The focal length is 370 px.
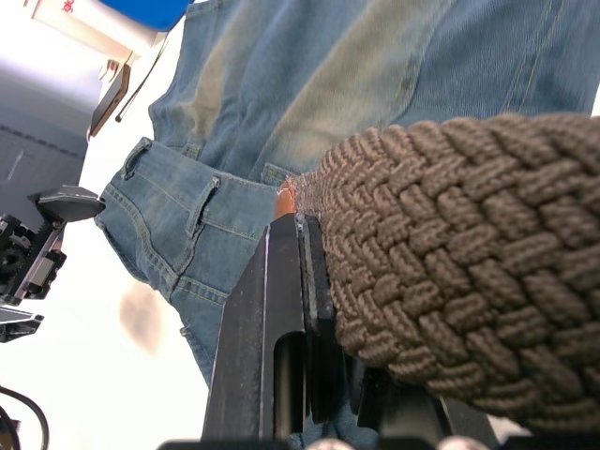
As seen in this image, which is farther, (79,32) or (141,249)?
(79,32)

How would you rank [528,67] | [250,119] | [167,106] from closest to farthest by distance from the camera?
[528,67] < [250,119] < [167,106]

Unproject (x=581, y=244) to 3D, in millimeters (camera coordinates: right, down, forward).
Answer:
(38, 3, 49)

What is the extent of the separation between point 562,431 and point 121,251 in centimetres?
38.7

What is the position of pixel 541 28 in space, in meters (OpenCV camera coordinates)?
(0.118, -0.094, 0.176)

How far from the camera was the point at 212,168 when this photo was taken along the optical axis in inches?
11.98

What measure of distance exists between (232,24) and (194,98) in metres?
0.09

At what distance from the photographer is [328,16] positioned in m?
0.29

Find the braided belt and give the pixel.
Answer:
[442, 262]

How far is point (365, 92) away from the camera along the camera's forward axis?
246mm

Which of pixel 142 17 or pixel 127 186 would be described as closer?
pixel 127 186

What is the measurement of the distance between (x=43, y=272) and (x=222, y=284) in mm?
122

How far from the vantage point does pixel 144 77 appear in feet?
1.98

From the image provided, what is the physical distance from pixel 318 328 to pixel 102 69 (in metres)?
0.87

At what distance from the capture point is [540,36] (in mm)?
176

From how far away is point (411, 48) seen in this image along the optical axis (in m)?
0.23

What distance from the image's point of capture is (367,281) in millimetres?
55

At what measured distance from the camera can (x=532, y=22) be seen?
178mm
